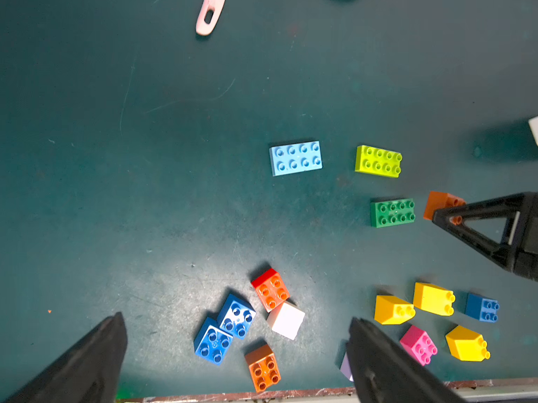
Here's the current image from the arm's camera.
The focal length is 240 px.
**Question:** Tell me how to nudge the arm so it's aiming right at the pink brick near <417, 342>. In inches, please. Count right and up as positive.
**Answer:** +9.6, -8.5

**Question:** Estimate how far the green brick near <393, 212> sits to the left or right of the gripper tips. In inches, please. Use signs: + is right.
**Answer:** +8.1

**Question:** Determine the left-right offset of the orange brick near <260, 360> from the fingertips. In inches, please. Count right as positive.
**Answer:** +1.0

**Question:** Is the lime brick near <377, 161> on the gripper's right or left side?
**Answer:** right

